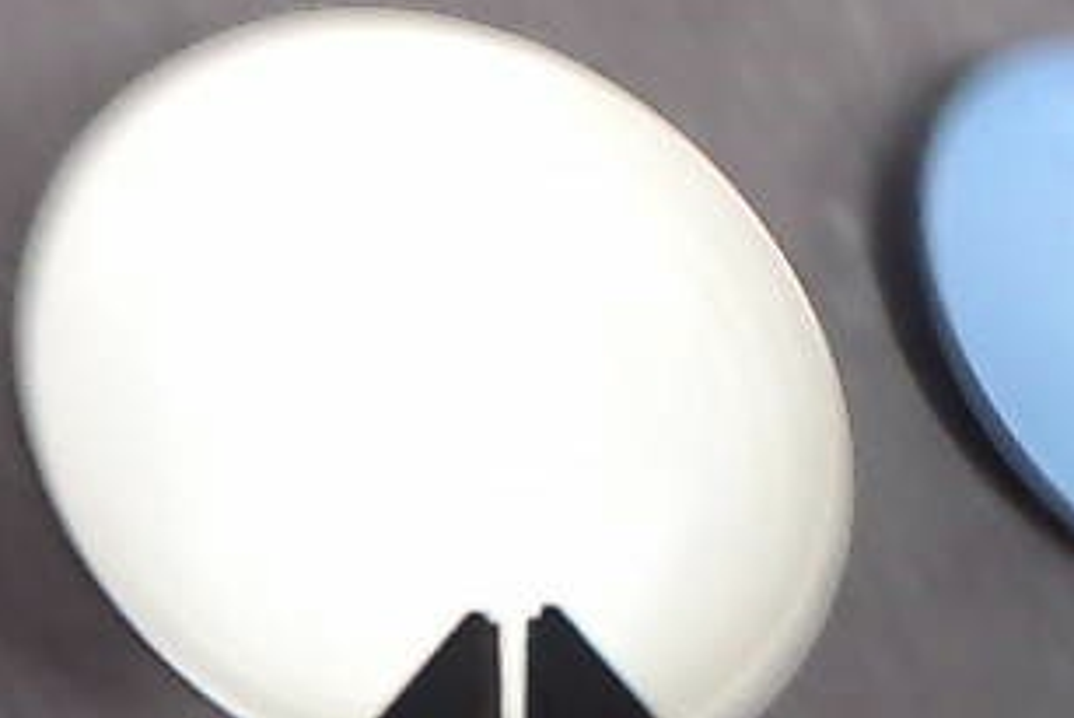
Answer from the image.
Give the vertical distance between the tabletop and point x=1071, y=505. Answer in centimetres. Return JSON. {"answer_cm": 1.9}
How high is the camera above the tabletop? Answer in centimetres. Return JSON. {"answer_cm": 33.3}
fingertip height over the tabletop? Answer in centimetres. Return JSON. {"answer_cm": 22.1}
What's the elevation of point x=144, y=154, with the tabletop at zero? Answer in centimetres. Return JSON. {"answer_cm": 1.9}
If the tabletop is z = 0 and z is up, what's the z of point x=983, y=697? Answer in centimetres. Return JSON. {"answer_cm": 0.0}
